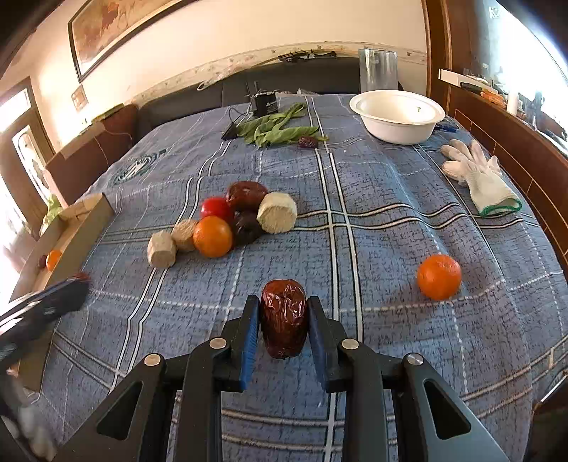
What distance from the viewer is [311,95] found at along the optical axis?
478mm

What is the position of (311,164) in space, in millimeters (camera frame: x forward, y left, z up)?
(234, -36, 92)

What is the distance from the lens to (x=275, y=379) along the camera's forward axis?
0.347 feet

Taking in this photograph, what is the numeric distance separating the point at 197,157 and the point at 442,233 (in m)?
0.360

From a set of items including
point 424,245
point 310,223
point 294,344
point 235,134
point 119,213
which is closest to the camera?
point 294,344

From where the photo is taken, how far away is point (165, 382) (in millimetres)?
59

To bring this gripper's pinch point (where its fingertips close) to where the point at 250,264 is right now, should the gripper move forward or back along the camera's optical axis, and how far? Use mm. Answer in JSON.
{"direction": "forward", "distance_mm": 34}

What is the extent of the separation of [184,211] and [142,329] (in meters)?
0.136

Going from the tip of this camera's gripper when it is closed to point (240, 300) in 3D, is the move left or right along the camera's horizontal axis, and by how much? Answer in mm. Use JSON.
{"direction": "left", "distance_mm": 28}

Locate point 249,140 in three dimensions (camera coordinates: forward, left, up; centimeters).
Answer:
(32.4, 5.0, 16.9)

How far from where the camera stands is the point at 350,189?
7.74 inches

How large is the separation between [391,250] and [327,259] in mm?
50

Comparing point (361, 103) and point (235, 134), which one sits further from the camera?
point (235, 134)

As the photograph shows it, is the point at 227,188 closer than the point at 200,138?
Yes

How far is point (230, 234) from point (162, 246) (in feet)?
0.199

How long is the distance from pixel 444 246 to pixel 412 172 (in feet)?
0.362

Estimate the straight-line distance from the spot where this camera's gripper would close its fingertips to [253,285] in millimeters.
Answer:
30

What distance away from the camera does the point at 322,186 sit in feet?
0.683

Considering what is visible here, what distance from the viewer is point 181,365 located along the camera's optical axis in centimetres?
6.9

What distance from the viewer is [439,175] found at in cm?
20.1

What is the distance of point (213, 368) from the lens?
6.4 centimetres

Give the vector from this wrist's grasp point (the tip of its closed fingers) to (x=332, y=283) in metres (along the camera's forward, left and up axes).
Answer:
(0.013, -0.034, 0.011)

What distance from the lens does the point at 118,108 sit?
45.31 inches

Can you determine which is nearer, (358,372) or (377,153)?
(358,372)

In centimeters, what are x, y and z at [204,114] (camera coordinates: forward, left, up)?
(55.2, 23.2, 40.0)

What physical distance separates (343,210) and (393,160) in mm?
122

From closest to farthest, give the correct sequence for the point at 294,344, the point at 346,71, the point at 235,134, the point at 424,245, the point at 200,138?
1. the point at 294,344
2. the point at 424,245
3. the point at 235,134
4. the point at 200,138
5. the point at 346,71
